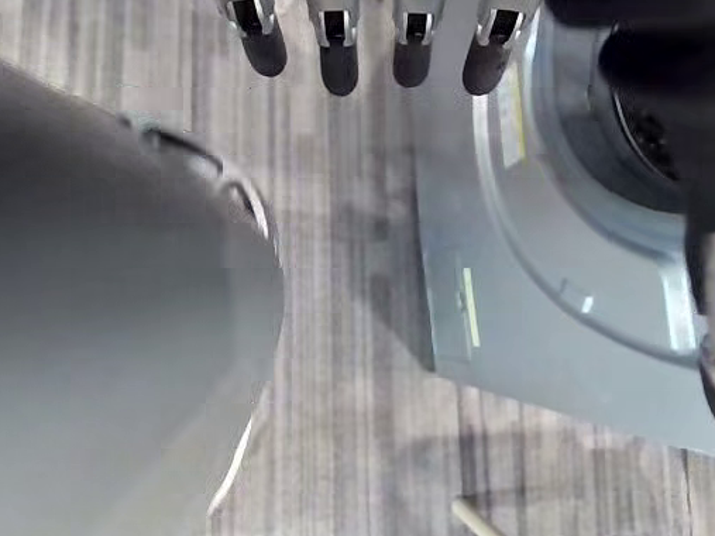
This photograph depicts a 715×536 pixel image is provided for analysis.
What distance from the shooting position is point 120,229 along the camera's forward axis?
0.377 feet

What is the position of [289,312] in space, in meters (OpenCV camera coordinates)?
(-0.091, 0.059, 0.572)

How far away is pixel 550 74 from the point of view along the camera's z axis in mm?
369

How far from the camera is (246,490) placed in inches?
20.71

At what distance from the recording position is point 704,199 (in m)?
0.082

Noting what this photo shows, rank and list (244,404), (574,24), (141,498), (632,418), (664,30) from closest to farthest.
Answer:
(664,30) → (574,24) → (141,498) → (244,404) → (632,418)

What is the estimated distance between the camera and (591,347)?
33.7 cm

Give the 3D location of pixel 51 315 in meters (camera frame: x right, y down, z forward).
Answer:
(-0.068, 0.010, 0.095)

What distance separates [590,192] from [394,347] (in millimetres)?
346

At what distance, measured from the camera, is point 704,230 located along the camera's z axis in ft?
0.285

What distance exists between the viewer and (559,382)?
375 millimetres

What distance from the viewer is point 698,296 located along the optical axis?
102mm

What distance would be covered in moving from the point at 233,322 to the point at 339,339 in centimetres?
43.6

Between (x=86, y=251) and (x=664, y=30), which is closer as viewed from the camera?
(x=664, y=30)

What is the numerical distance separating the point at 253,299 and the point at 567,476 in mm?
673

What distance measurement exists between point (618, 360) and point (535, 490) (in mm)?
418

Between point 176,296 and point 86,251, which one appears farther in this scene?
point 176,296

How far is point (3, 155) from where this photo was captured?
0.092 meters

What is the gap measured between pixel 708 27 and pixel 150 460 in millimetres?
156

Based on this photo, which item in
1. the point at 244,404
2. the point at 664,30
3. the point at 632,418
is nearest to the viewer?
the point at 664,30

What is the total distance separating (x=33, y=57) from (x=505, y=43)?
0.651m

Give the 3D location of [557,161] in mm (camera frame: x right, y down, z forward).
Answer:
(172, -92, 365)

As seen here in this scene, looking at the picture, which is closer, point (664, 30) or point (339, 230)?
point (664, 30)
